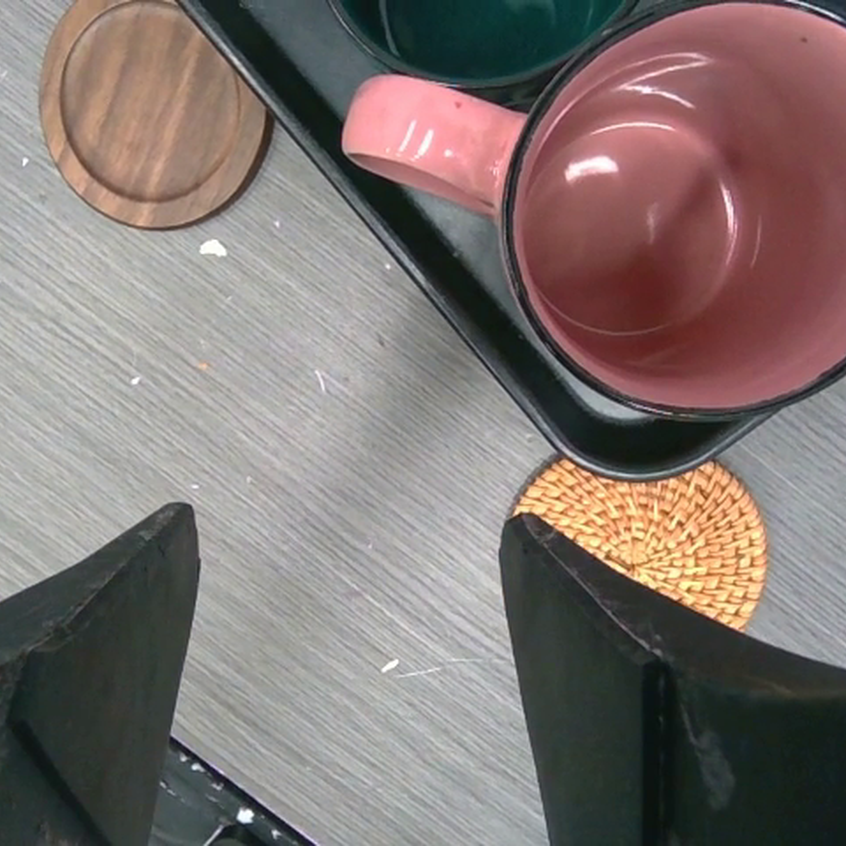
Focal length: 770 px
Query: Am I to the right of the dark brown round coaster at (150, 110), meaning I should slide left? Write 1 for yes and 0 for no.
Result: 1
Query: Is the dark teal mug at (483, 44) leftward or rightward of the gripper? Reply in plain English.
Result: Relative to my fingers, the dark teal mug at (483, 44) is on my right.
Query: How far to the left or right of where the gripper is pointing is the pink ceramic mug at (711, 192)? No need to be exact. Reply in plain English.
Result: The left/right displacement of the pink ceramic mug at (711, 192) relative to the tool tip is 5 in to the right.
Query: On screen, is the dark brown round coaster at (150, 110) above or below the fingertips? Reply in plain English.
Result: In the shot, the dark brown round coaster at (150, 110) is above the fingertips.
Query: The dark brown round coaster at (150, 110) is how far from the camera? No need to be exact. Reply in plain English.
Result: In camera coordinates, the dark brown round coaster at (150, 110) has a depth of 11 in.
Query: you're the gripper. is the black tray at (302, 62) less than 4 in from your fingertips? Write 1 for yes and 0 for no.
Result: 0
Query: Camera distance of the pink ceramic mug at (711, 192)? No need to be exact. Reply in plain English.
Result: Looking through the camera, the pink ceramic mug at (711, 192) is about 10 in away.
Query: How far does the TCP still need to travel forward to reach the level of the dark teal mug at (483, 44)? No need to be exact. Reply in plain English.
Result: The along-axis distance from the fingertips to the dark teal mug at (483, 44) works out to 7 in.
